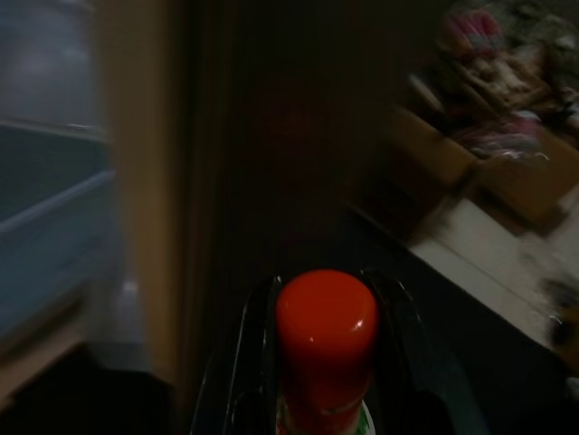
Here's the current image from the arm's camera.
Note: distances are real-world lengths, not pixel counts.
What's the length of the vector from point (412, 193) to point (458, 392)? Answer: 81.6 centimetres
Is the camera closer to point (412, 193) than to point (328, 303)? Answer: No
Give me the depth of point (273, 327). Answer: 8.0 centimetres
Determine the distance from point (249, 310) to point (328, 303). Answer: 1.8 centimetres
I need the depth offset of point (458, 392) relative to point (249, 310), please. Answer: -2.0 centimetres
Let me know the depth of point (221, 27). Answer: 8.5 centimetres
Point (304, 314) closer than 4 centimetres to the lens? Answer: No
